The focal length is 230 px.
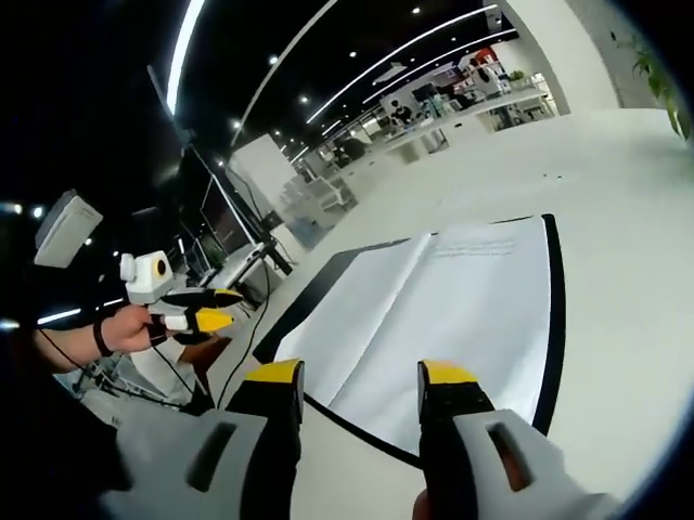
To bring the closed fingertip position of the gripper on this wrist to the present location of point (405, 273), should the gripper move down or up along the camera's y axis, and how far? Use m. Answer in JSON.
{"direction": "up", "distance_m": 0.050}

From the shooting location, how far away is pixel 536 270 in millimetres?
185

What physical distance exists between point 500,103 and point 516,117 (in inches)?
82.34

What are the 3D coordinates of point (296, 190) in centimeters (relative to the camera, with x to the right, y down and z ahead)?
(-101.9, -129.9, 372.7)

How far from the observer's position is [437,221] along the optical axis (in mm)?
409

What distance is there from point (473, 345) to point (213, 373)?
57.8 cm

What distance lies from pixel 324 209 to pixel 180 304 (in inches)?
134.12

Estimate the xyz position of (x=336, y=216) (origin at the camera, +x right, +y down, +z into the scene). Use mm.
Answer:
(-290, -757, 3475)

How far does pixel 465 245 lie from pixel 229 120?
434.9 centimetres

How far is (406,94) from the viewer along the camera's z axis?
13.941ft

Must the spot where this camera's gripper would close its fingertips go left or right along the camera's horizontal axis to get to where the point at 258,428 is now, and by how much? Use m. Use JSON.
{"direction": "left", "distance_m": 0.032}

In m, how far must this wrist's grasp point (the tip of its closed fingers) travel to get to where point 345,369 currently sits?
0.13

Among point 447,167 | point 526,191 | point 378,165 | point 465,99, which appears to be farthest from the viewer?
point 465,99

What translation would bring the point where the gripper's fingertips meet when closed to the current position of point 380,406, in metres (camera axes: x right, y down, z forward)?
(0.018, 0.065, 0.051)

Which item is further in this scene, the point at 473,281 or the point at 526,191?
the point at 526,191

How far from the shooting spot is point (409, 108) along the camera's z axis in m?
4.44

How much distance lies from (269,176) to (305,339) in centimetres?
452.9

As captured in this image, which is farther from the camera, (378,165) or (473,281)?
(378,165)

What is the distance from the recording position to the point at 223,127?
302.9 cm

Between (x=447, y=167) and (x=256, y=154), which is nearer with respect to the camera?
(x=447, y=167)

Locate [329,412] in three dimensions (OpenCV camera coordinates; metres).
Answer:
(-0.028, 0.159, 0.209)

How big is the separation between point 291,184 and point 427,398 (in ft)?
13.46

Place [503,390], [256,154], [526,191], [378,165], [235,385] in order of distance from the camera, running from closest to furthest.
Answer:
[503,390] → [526,191] → [235,385] → [378,165] → [256,154]

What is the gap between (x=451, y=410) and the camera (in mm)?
66

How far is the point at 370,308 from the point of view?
0.31 m

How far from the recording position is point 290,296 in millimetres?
543

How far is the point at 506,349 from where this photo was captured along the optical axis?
0.481 feet
